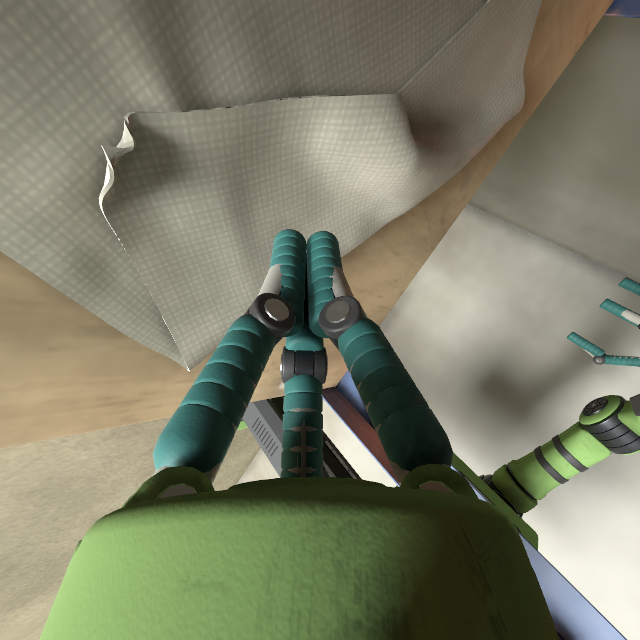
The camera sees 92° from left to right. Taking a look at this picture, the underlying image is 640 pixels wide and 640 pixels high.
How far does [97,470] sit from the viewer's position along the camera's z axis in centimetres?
97.4

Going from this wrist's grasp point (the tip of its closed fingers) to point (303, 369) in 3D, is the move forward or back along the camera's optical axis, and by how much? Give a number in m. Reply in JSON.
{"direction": "back", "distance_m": 0.021}

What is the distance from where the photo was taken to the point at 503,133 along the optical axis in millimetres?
256

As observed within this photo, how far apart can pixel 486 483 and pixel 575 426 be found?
0.221m

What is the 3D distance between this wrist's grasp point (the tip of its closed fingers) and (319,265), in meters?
0.017

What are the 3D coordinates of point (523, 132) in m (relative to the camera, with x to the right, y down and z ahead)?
(0.354, -0.327, 0.531)

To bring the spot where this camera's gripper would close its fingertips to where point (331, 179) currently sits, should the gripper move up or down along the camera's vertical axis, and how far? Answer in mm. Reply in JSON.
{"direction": "up", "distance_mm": 52}

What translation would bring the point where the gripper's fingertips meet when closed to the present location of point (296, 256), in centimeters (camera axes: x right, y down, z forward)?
(-0.3, -0.1, -1.3)

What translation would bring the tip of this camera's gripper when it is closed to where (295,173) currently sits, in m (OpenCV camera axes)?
(-0.006, -0.049, 0.022)

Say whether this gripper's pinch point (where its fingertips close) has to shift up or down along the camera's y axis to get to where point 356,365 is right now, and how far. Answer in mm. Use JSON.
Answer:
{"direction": "down", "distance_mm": 35}

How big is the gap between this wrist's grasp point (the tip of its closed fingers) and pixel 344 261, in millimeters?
101

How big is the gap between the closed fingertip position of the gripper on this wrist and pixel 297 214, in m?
0.052

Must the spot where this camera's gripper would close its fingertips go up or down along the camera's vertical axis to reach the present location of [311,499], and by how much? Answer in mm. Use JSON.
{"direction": "down", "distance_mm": 44}

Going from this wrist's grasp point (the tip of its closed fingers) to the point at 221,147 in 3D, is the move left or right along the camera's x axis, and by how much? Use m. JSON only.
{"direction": "left", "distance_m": 0.033}

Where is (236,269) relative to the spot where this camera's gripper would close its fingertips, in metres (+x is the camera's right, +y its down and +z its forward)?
(-0.038, -0.004, 0.034)

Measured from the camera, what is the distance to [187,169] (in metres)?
0.117

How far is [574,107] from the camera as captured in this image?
16.22 inches

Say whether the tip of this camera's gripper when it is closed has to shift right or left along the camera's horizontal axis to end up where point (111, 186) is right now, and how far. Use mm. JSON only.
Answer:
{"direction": "left", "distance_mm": 65}

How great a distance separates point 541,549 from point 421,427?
1.304 meters

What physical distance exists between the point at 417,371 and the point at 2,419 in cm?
121.3
